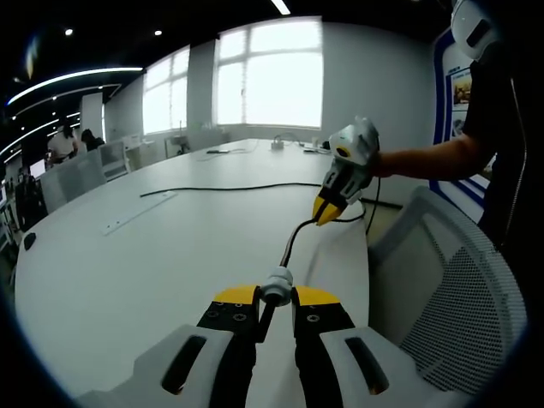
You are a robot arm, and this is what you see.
Of point (184, 101) and point (292, 78), the one nearer the lens is point (292, 78).
From where the picture was taken, point (204, 112) is about 274 cm away.
From where the picture was taken, point (164, 141) is about 286 cm away.
Seen from the camera, point (145, 119) lies at a depth of 342 cm.
Point (127, 153) appears at a camera distance of 240 cm.
Relative to the camera, point (139, 215) sits at a depth of 41 cm.
